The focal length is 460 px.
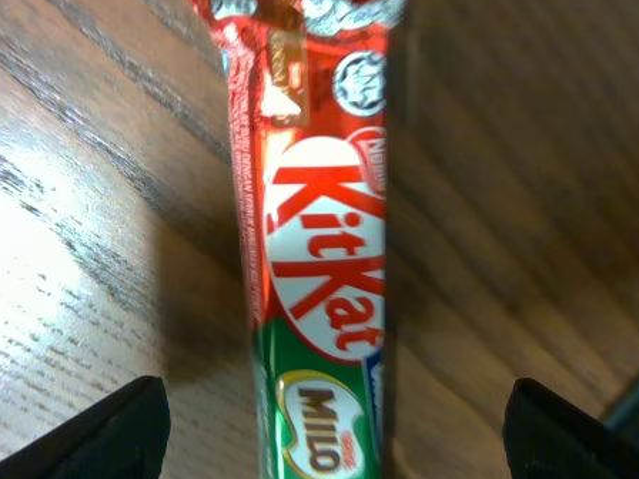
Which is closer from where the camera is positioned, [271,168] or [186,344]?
[271,168]

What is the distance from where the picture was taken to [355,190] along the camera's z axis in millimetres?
76

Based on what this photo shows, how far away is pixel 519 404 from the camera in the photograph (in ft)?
0.29

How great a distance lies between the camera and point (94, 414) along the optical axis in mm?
76

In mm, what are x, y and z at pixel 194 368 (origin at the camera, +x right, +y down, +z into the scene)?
(-28, 29, 105)

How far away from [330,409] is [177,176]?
0.176 feet

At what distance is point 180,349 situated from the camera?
4.05 inches

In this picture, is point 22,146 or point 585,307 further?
point 585,307

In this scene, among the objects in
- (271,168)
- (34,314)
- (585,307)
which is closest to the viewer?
(271,168)

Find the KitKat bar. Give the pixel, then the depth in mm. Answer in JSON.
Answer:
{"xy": [318, 268], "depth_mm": 79}

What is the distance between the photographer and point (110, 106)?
87 millimetres

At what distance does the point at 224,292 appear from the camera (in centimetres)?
10.1

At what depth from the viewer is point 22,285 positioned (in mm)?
93

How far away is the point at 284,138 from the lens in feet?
0.24

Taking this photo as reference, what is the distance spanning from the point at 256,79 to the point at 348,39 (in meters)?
0.02

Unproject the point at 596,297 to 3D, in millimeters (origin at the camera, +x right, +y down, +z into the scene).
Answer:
(73, 15, 119)
